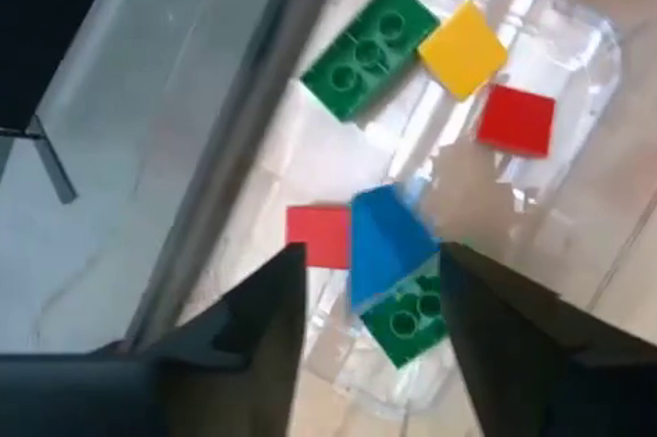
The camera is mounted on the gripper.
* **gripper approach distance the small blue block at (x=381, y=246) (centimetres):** 9.0
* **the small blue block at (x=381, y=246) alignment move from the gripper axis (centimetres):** 1.2 to the right and 3.9 down
